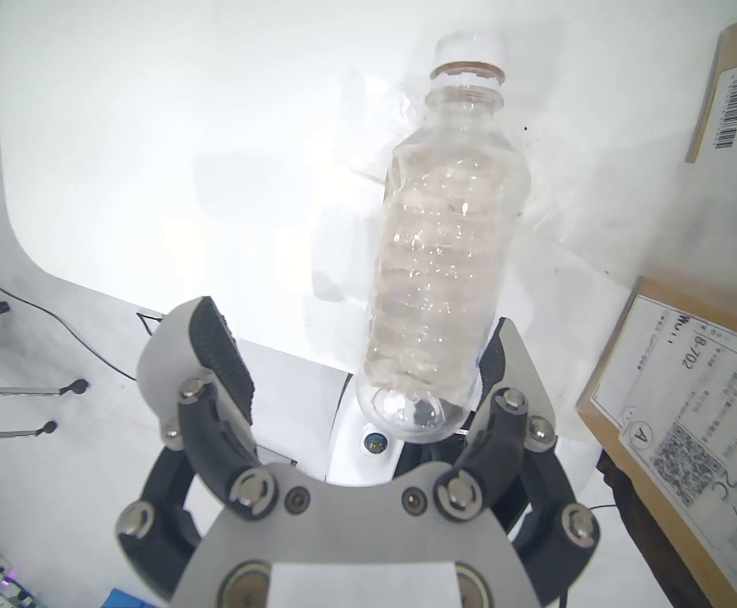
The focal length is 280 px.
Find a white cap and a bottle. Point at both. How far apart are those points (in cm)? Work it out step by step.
White cap: at (485, 47), depth ≈ 9.6 cm
Bottle: at (459, 182), depth ≈ 10.6 cm
Gap in the image plane ≈ 4.9 cm
Depth gap = 10.6 − 9.6 = 1.0 cm
Straight-line distance = √(gap in the image plane² + depth gap²) = √(4.9² + 1.0²) = 5.0 cm
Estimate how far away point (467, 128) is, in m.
0.107
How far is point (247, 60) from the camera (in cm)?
14.3
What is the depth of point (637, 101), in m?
0.124
